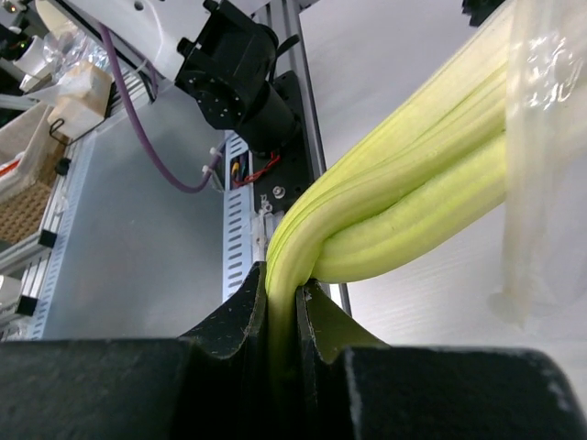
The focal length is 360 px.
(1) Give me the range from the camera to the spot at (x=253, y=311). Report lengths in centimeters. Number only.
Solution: 9.4
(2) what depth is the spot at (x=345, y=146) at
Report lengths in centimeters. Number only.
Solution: 37.2
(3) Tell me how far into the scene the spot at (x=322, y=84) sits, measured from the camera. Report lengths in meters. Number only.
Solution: 0.432
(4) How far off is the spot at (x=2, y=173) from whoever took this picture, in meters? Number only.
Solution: 0.762
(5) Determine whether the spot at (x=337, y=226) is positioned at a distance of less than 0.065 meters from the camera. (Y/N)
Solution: N
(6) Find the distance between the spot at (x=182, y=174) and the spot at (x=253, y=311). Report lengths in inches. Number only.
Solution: 17.6
